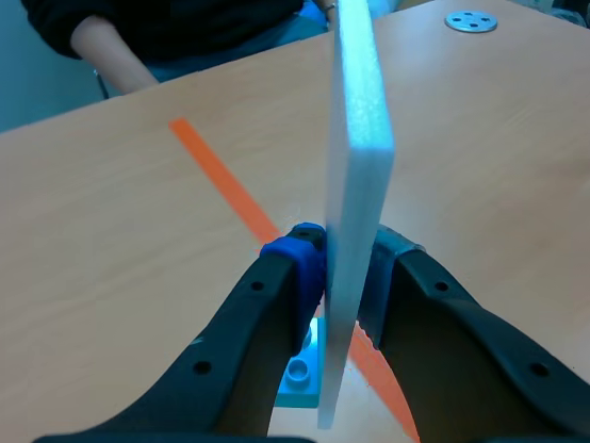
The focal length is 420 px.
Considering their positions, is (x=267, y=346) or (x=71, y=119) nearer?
(x=267, y=346)

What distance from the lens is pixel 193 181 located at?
39.8 centimetres

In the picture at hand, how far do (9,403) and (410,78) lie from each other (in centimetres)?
50.7

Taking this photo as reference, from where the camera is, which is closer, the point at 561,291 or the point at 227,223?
the point at 561,291

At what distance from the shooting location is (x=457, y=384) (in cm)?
7.5

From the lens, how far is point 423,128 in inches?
17.52

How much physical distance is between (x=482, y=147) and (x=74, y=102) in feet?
2.899

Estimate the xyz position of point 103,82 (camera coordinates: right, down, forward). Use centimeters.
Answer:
(-43.0, -31.3, 94.7)

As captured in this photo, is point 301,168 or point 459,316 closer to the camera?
point 459,316

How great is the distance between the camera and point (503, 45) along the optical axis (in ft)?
1.883

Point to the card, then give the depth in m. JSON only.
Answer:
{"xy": [356, 163], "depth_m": 0.063}

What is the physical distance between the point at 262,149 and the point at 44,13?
52.1 cm

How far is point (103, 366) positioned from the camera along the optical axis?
0.275 meters

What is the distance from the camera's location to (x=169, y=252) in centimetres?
33.9

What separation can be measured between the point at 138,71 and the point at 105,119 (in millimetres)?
306

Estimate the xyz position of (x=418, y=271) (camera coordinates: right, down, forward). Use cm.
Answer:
(2.7, 1.1, 9.2)

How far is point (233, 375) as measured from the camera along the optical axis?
65 mm

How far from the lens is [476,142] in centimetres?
42.6
